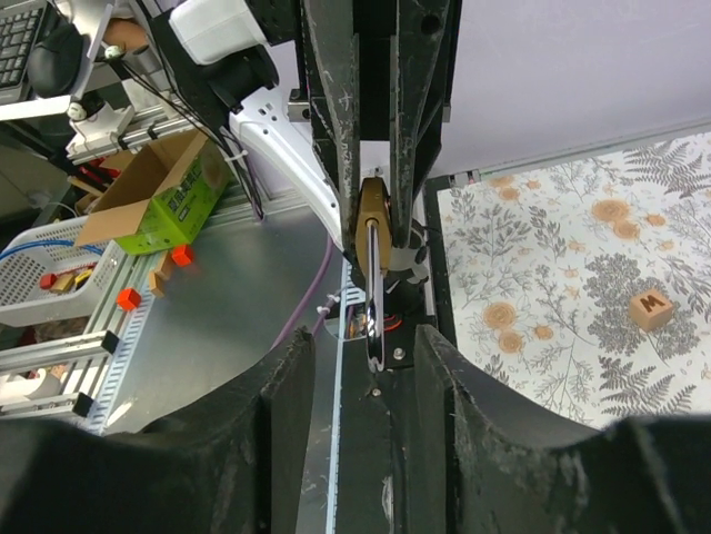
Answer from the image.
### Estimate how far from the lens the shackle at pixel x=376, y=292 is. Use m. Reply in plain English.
In this image, the depth of the shackle at pixel x=376, y=292 is roughly 0.159 meters.

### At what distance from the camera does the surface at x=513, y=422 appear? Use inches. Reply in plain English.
The surface at x=513, y=422 has a depth from the camera of 2.9 inches.

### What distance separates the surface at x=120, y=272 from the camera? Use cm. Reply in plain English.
In this image, the depth of the surface at x=120, y=272 is roughly 89.8 centimeters.

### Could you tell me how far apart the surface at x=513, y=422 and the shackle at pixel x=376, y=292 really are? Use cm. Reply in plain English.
The surface at x=513, y=422 and the shackle at pixel x=376, y=292 sit about 8.9 centimeters from each other.

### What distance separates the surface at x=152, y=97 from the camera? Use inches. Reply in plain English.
The camera sees the surface at x=152, y=97 at a depth of 52.0 inches.

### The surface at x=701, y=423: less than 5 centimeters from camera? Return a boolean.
true

